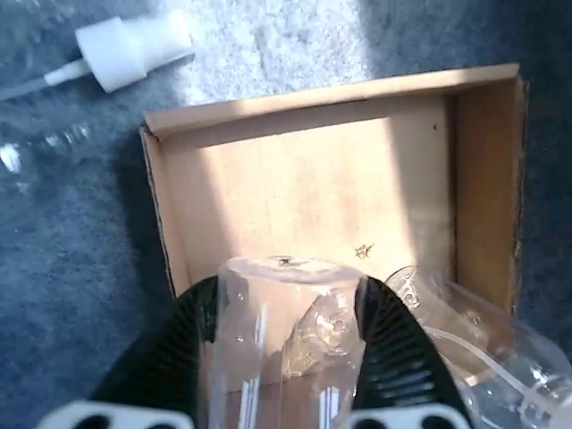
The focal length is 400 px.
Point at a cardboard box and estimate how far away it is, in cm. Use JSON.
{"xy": [331, 89], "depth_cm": 14.6}
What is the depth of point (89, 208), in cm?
17.2
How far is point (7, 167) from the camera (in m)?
0.161
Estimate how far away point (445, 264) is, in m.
0.225
